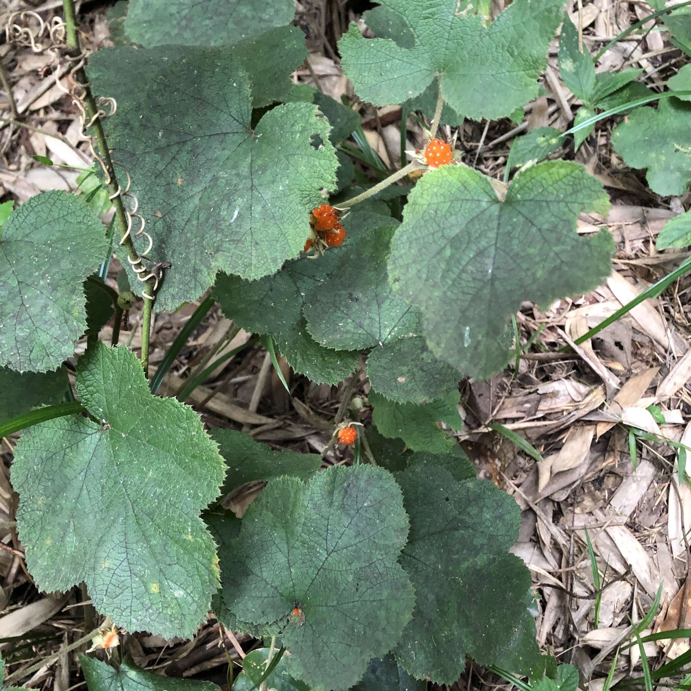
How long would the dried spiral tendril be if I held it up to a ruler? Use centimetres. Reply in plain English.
Physically, the dried spiral tendril is about 10.7 cm in length.
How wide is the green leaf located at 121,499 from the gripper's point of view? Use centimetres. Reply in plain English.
The real-world width of the green leaf located at 121,499 is close to 8.1 cm.
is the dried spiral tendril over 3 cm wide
no
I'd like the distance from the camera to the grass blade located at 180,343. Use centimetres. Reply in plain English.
The camera is separated from the grass blade located at 180,343 by 41.1 cm.
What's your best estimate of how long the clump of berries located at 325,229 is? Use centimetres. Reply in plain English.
The physical length of the clump of berries located at 325,229 comes to roughly 2.0 cm.
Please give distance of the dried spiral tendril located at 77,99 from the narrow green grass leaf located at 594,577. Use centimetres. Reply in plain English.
The vector from the dried spiral tendril located at 77,99 to the narrow green grass leaf located at 594,577 has a length of 31.2 cm.
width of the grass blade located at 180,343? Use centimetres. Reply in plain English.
The width of the grass blade located at 180,343 is 0.5 cm.
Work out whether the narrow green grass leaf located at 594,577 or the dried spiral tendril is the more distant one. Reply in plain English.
Given the narrow green grass leaf located at 594,577 and the dried spiral tendril, the farther one from the lens is the narrow green grass leaf.
